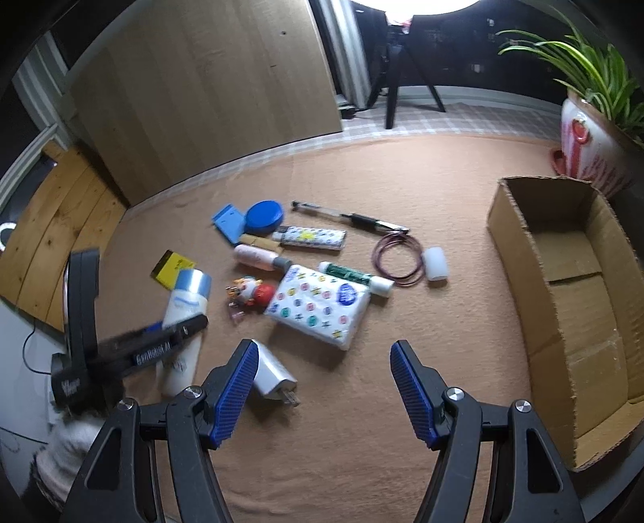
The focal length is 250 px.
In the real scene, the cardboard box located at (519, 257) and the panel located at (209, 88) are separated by 504 mm, point to point.
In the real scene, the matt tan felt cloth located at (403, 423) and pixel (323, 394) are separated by 71 mm, point to point.
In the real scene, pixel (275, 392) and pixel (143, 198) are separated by 588 mm, point to point.
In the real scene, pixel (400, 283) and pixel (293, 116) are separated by 340 mm, point to point.
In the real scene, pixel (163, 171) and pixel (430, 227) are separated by 535 mm, point to point.
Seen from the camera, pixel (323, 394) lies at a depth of 193 mm.
